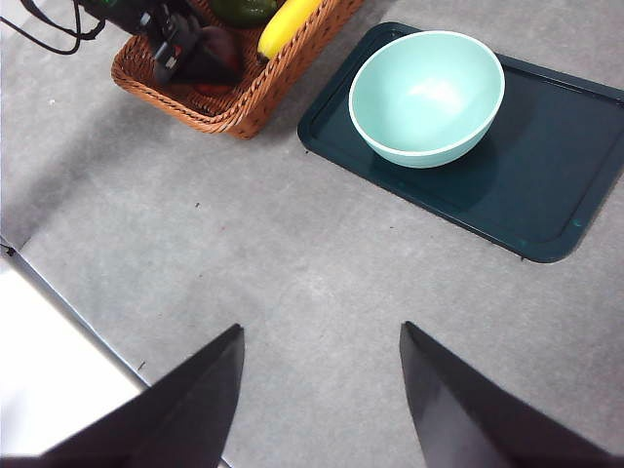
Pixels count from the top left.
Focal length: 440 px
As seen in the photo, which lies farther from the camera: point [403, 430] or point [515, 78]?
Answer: point [515, 78]
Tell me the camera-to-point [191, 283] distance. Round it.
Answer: around 41 cm
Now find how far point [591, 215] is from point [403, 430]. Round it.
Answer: around 21 cm
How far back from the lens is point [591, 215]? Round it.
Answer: around 33 cm
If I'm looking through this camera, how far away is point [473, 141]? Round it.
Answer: around 33 cm
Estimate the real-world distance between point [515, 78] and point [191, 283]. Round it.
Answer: around 35 cm
